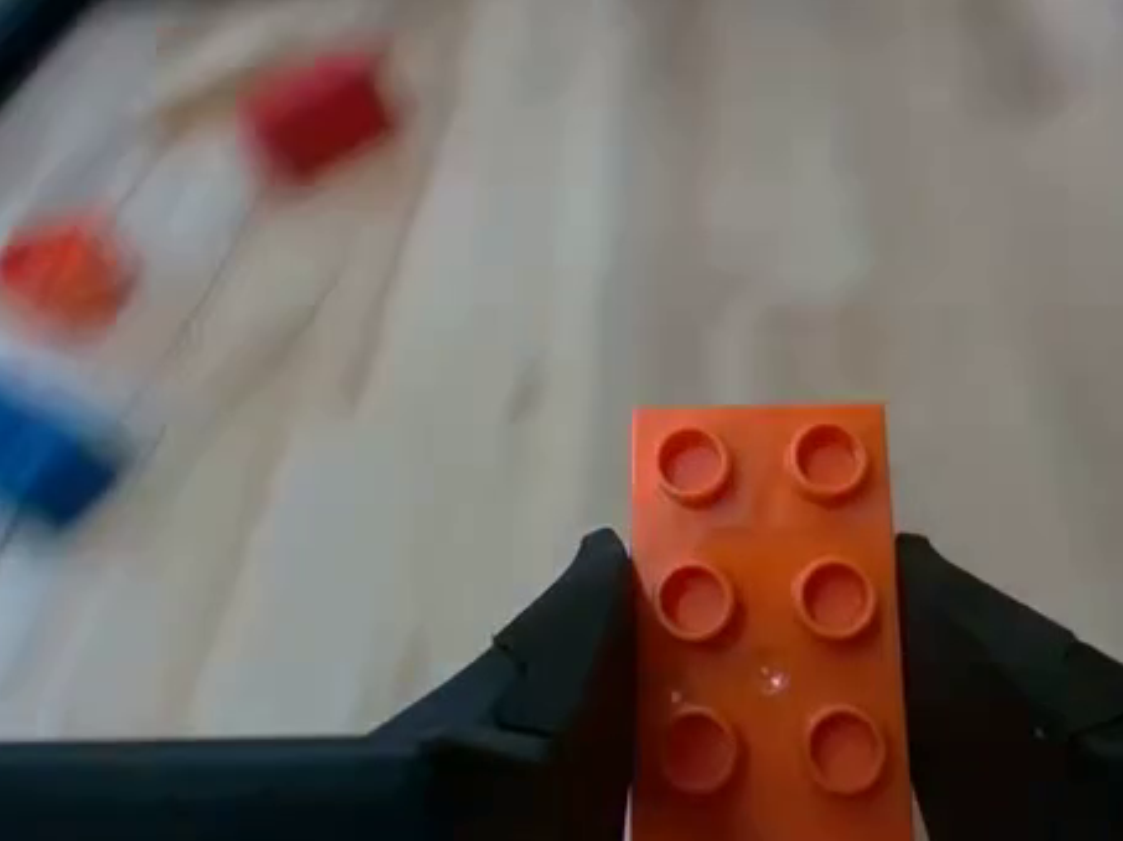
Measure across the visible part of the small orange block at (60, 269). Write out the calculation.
Real span ≈ 4.2 cm
Edges: (60, 219), (60, 333)
Span in the image = 333 - 219 = 114 px
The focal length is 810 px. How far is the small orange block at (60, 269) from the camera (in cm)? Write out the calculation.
Distance from the camera = focal length · real span / span in the image = 810 · 4.2 / 114 = 29.8 cm
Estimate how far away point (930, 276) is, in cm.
24.5
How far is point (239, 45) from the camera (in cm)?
40.8
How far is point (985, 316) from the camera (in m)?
0.233
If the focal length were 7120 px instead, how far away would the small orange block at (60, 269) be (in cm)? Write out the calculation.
Distance from the camera = focal length · real span / span in the image = 7120 · 4.2 / 114 = 262.3 cm
